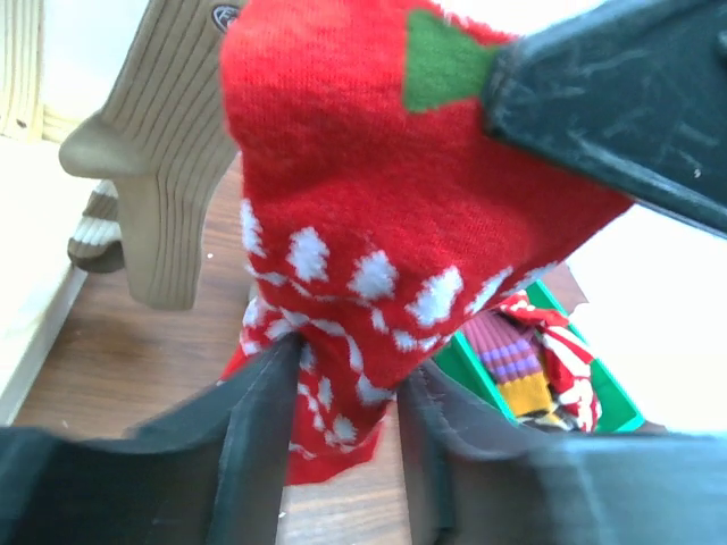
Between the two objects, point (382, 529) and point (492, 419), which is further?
point (382, 529)

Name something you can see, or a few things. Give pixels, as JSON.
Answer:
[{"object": "beige ribbed sock", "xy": [160, 170]}]

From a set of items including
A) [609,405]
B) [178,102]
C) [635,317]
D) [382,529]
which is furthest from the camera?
[635,317]

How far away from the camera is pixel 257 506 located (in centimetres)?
9.0

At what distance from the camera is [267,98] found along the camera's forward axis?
0.072m

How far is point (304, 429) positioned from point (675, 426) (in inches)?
32.40

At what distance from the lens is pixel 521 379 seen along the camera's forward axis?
0.482 metres

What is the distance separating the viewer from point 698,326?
2.432 feet

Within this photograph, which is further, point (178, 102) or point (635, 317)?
point (635, 317)

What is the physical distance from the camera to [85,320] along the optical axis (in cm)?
37.5

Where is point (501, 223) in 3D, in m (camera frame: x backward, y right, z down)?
(-0.080, 0.024, -0.010)

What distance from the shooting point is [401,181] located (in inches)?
3.08

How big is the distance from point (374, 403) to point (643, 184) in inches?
3.23

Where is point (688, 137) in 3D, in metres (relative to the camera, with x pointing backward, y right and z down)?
(-0.071, 0.052, -0.022)

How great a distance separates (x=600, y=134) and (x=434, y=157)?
0.084 feet

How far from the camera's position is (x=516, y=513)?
0.140ft

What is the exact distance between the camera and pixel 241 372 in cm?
10.7

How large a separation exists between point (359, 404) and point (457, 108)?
83mm
